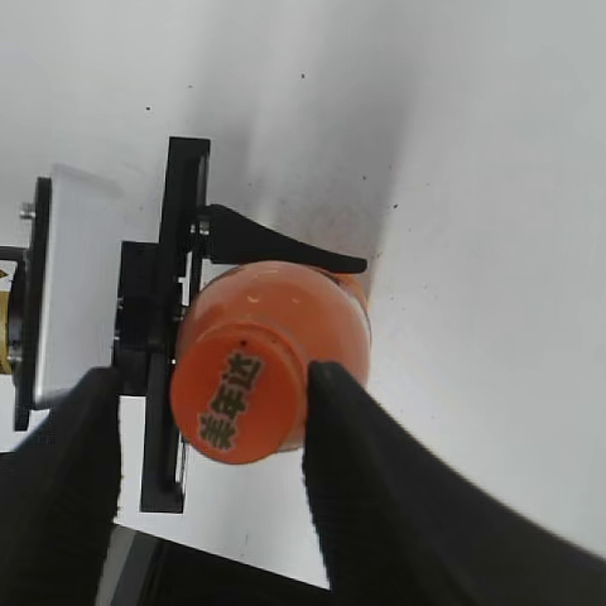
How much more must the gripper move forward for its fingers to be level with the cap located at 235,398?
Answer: 0.012 m
